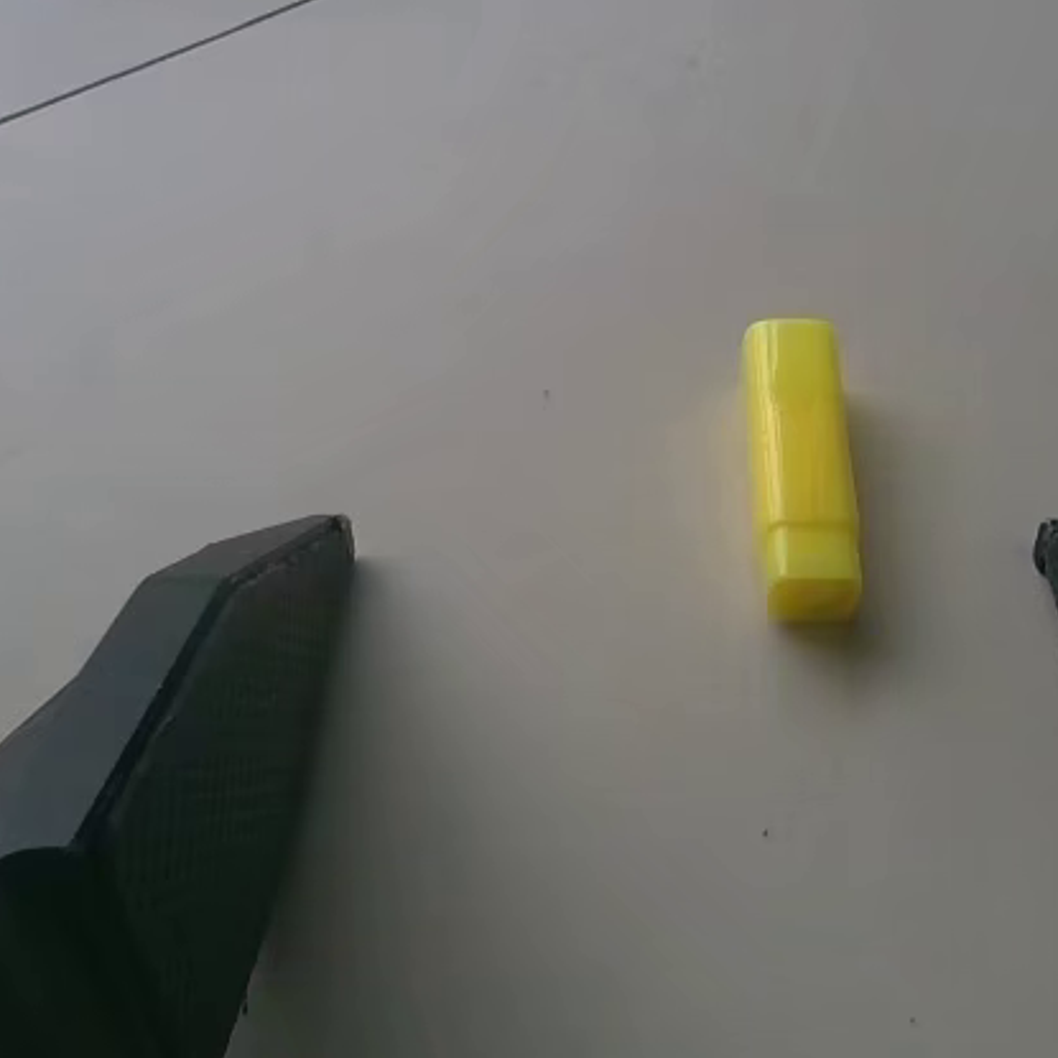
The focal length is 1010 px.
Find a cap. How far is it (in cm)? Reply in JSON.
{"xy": [801, 467], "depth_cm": 9.5}
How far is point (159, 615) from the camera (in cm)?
7.1
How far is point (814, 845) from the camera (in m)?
0.090
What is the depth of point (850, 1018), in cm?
8.2
